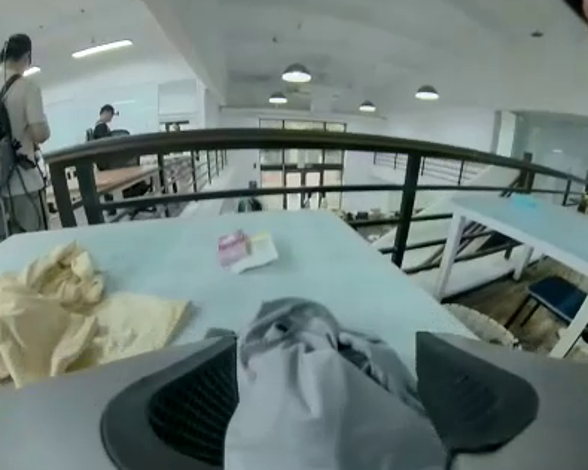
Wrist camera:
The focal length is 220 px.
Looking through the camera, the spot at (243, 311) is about 0.291 m away.
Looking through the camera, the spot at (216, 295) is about 0.325 m away.
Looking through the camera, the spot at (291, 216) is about 0.657 m away.
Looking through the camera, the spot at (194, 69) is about 2.806 m away.
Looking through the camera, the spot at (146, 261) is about 0.418 m away.
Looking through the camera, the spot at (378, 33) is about 3.400 m away.
